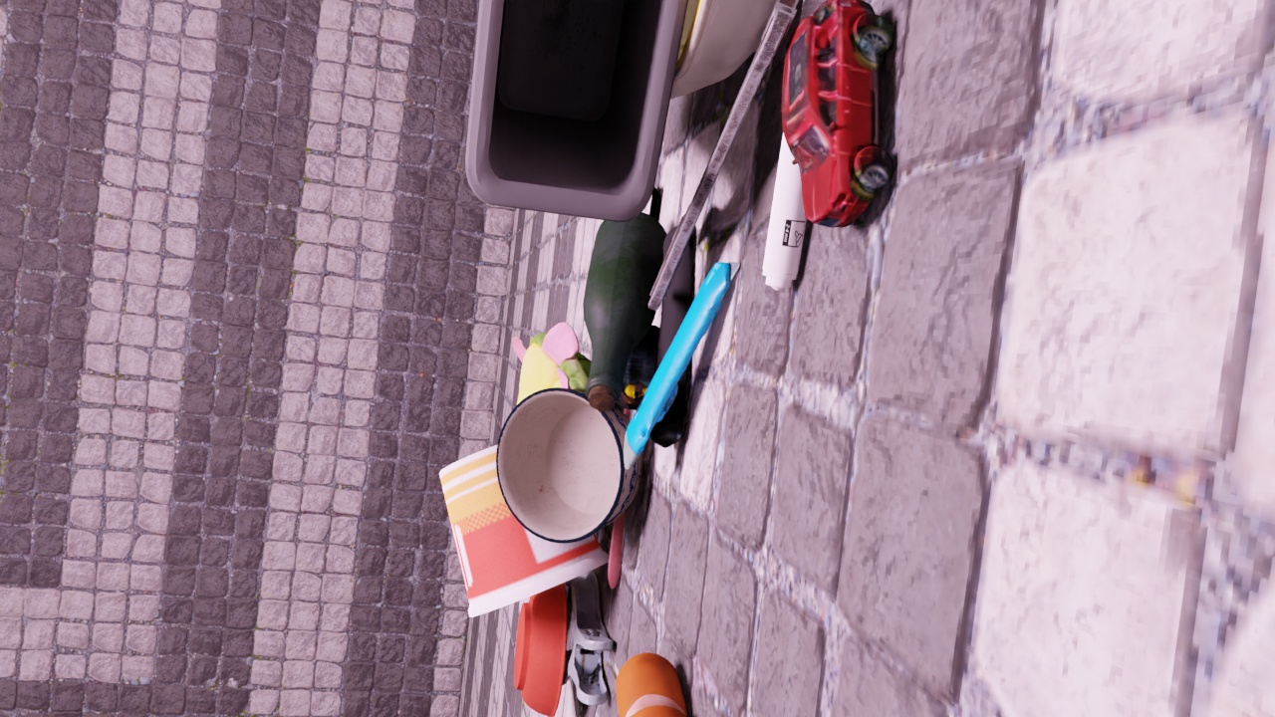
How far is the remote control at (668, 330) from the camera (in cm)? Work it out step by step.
Opposite edges: (675, 227), (661, 445)
Actual size parallel to the image plane ≈ 14.7 cm
Size in pixels = √((675 − 661)² + (445 − 227)²) = 218 px
Focal length ≈ 910 px
Depth = focal length × actual size ÷ size in pixels = 910 × 14.7 ÷ 218 = 61.4 cm
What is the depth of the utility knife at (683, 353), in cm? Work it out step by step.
Opposite edges: (727, 263), (623, 466)
Actual size parallel to the image plane ≈ 14.0 cm
Size in pixels = √((727 − 623)² + (466 − 263)²) = 228 px
Depth = focal length × actual size ÷ size in pixels = 910 × 14.0 ÷ 228 = 55.9 cm
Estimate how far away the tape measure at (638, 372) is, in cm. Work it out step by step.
Opposite edges: (659, 328), (623, 405)
Actual size parallel to the image plane ≈ 6.4 cm
Size in pixels = √((659 − 623)² + (405 − 328)²) = 85 px
Depth = focal length × actual size ÷ size in pixels = 910 × 6.4 ÷ 85 = 68.5 cm
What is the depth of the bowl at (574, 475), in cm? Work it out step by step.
Opposite edges: (564, 389), (564, 542)
Actual size parallel to the image plane ≈ 11.8 cm
Size in pixels = 542 − 389 = 153 px
Depth = focal length × actual size ÷ size in pixels = 910 × 11.8 ÷ 153 = 70.2 cm
